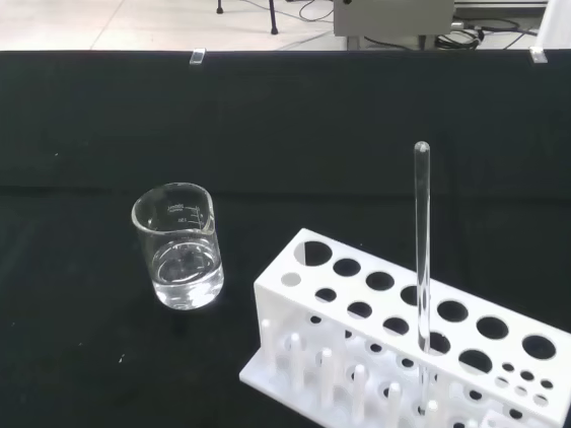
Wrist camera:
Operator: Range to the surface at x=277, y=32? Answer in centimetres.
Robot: Approximately 272.6 cm
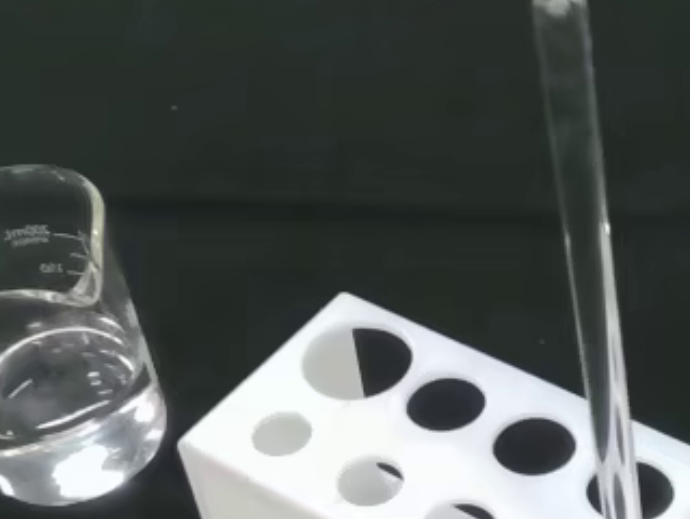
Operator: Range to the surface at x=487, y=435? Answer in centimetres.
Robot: Approximately 34.2 cm
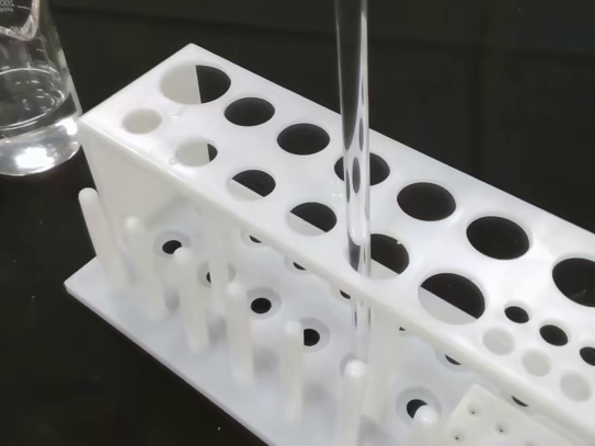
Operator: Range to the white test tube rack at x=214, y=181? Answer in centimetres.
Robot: Approximately 25.4 cm
